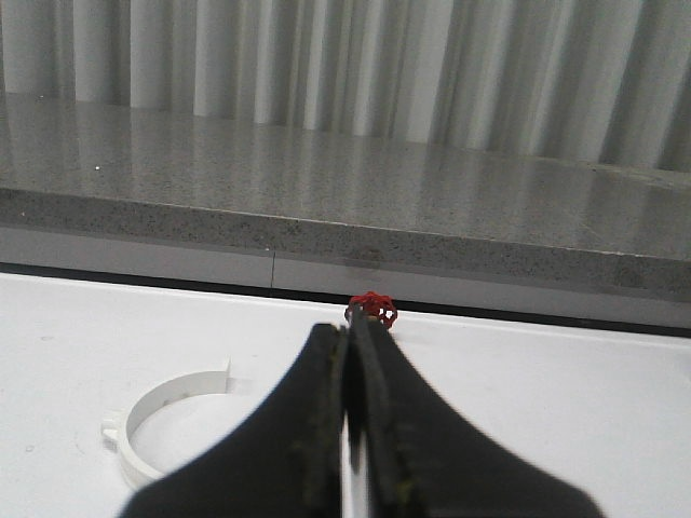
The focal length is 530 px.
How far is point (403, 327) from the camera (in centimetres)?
56.6

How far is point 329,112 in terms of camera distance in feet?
3.445

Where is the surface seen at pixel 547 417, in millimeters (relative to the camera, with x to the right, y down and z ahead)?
(172, 153, 458)

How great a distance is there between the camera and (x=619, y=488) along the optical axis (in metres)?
0.389

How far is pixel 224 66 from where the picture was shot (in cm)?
104.4

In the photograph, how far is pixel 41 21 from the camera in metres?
1.031

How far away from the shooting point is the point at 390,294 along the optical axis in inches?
23.79

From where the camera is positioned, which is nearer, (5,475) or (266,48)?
(5,475)

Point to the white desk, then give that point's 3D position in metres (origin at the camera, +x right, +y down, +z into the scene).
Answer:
(561, 410), at (0.188, 0.151, 0.468)

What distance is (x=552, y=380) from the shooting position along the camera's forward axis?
51.0 cm

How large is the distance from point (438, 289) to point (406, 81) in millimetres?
571

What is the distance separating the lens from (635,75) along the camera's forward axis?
1.064 m

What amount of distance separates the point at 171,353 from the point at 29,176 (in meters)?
0.274

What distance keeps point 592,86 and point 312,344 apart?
44.04 inches

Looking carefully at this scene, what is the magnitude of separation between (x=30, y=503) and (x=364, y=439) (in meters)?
0.316

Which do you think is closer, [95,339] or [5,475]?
[5,475]

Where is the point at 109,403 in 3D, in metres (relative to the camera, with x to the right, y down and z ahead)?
(-0.178, 0.125, 0.404)

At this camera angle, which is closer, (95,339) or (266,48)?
(95,339)
